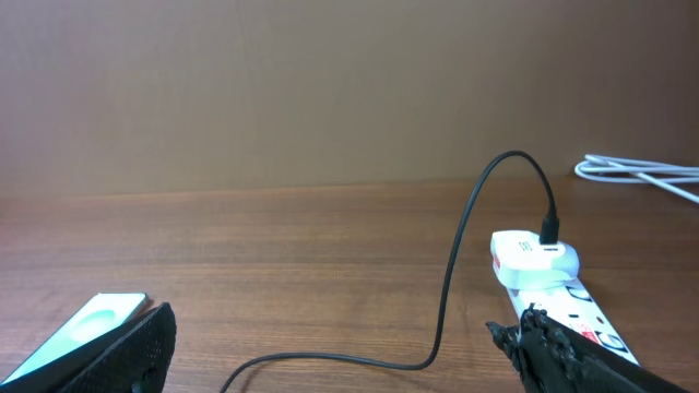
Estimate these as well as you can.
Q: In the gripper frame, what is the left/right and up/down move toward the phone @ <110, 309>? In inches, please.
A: Left 9.9 in, down 7.7 in.
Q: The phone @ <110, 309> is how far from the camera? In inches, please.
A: 14.7 in.
